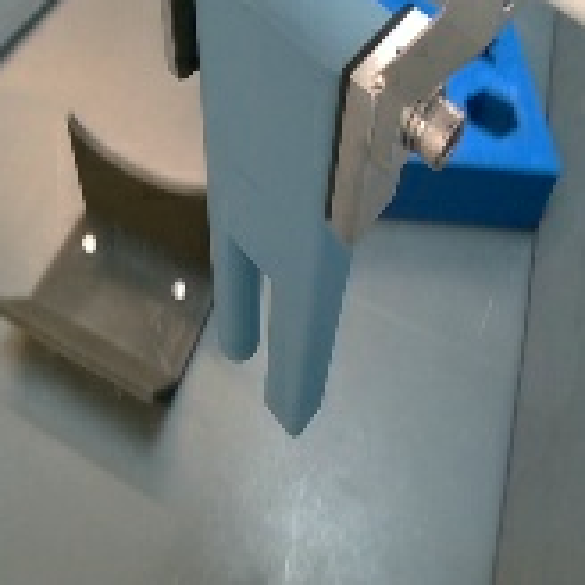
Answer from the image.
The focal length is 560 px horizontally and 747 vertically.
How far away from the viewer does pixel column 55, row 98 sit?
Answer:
0.485 meters.
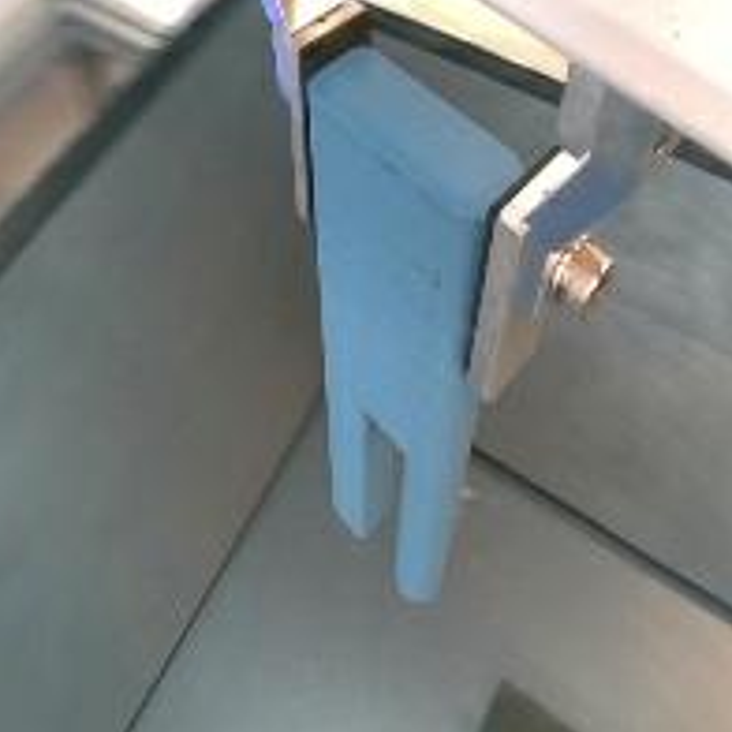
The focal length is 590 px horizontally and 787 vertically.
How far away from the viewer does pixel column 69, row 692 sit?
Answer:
0.370 meters.
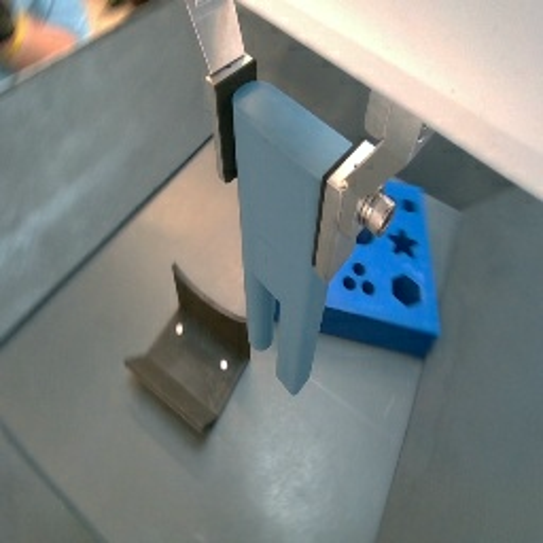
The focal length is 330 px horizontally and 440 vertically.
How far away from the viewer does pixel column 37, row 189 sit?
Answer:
0.486 meters.
